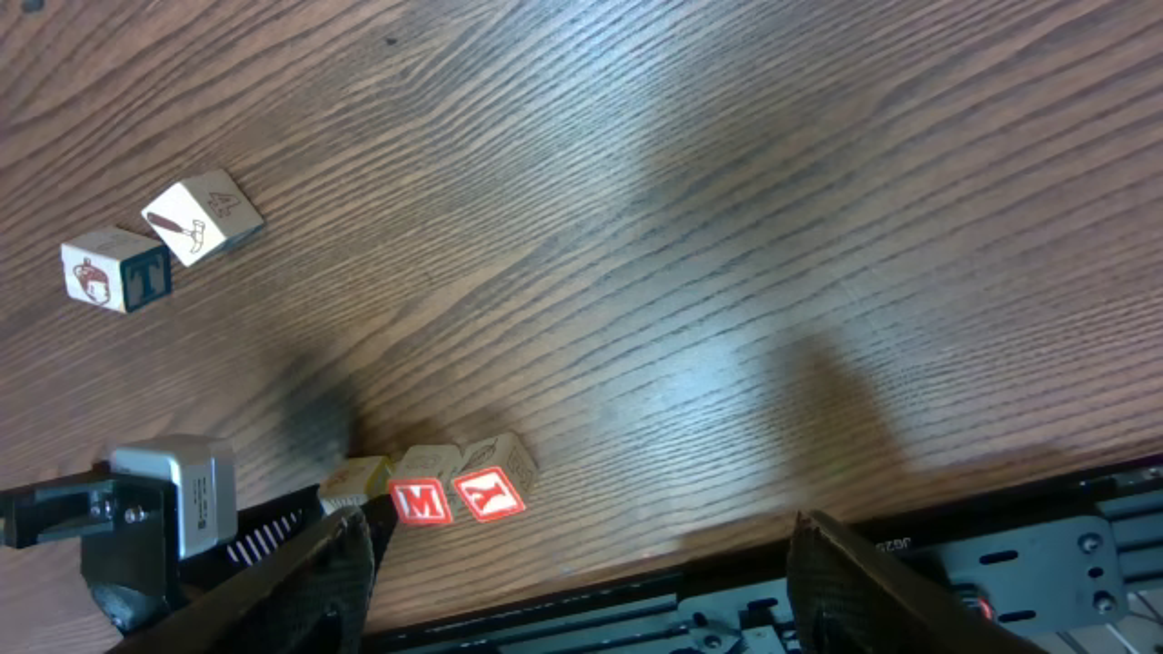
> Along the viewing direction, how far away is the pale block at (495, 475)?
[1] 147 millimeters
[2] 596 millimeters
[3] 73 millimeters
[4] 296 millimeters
[4] 296 millimeters
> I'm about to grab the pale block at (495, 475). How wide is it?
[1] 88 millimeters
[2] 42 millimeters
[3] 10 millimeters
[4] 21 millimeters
[2] 42 millimeters
